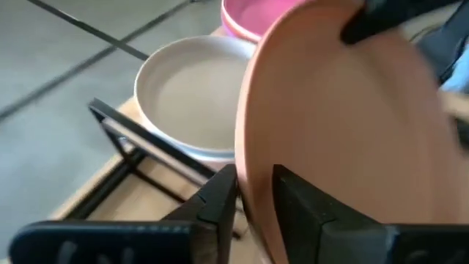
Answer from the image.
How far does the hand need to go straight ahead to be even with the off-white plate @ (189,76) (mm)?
230
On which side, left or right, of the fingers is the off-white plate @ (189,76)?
left
